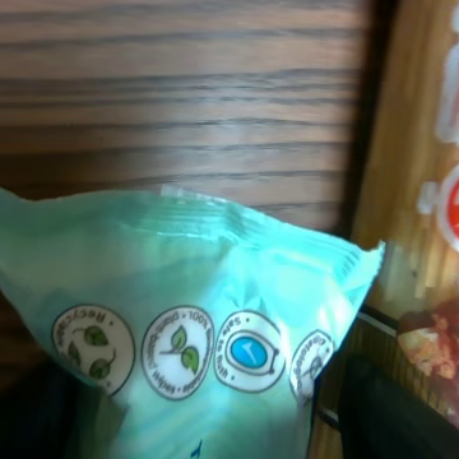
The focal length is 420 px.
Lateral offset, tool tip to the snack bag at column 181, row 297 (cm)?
left 0.2 centimeters
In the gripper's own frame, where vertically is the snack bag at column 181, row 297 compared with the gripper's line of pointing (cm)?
up 3.0 centimeters
